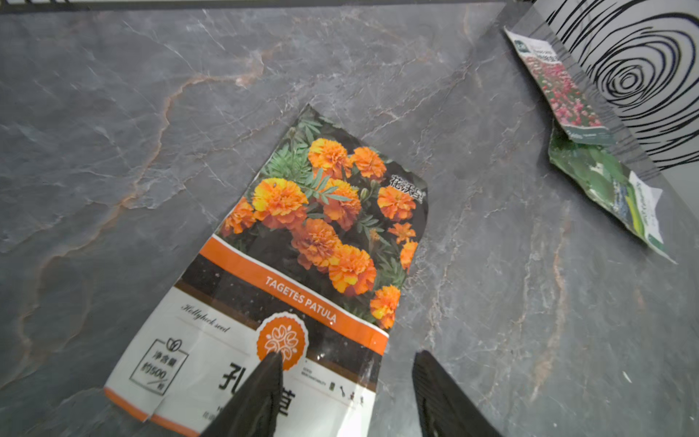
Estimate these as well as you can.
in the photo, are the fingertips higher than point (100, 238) no
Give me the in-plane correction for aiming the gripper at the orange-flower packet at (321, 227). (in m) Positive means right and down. [-0.015, -0.018]
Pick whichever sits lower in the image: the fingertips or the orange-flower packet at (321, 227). the fingertips
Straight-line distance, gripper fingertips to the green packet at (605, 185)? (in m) 0.361
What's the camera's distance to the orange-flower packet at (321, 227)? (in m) 0.148
